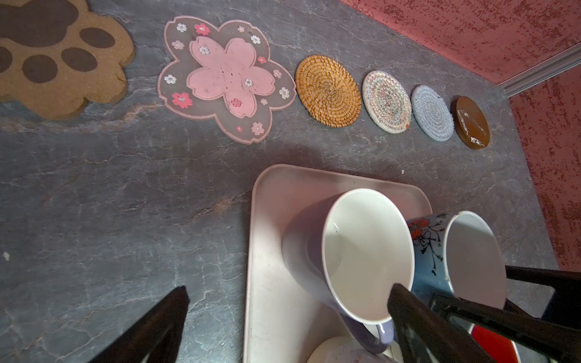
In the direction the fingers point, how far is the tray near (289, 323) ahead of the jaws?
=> 58 mm
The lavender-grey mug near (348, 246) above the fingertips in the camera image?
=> yes
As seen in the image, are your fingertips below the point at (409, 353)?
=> no
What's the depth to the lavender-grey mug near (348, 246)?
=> 224 mm
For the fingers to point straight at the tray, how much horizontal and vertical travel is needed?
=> right: 3 mm; down: 117 mm
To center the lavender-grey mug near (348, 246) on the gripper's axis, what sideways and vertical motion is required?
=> right: 68 mm; down: 74 mm
